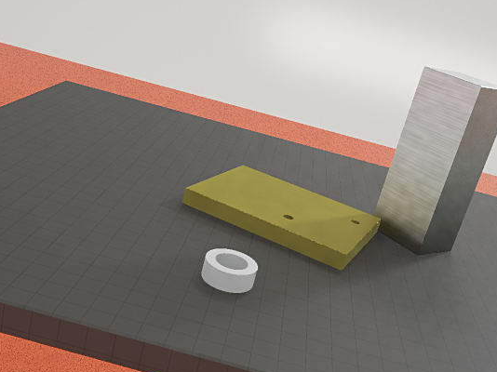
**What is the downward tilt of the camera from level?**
19°.

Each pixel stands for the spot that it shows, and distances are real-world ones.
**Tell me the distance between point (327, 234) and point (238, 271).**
7 inches.

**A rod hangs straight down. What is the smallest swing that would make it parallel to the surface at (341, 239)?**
90°.

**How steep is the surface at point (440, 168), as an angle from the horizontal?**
90°.

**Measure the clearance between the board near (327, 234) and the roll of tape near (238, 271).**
4 inches.

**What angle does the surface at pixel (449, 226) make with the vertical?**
0°.

